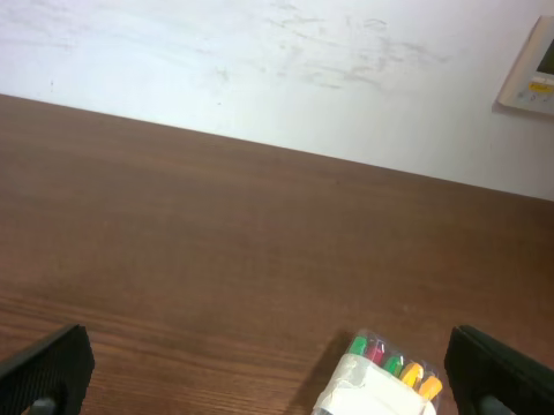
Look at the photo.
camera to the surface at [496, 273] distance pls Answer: approximately 0.448m
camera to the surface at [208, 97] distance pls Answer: approximately 0.598m
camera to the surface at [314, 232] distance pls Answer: approximately 0.442m
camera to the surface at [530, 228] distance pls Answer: approximately 0.565m
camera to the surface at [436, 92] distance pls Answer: approximately 0.586m
